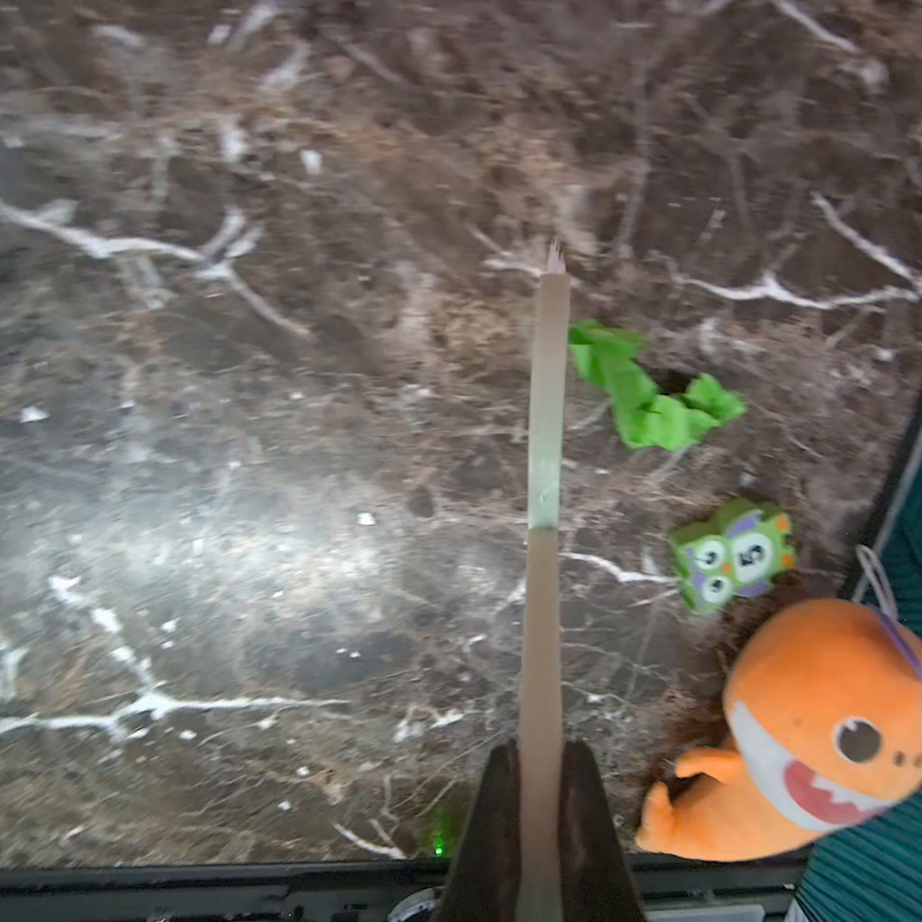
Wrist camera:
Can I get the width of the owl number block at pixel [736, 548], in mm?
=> 72 millimeters
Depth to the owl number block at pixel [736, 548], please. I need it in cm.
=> 30.7 centimeters
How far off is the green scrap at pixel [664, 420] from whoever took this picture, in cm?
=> 27.4 centimeters
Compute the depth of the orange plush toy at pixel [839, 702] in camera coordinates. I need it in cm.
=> 27.0 centimeters
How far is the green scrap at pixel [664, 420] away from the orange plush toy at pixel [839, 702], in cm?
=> 16.4 centimeters
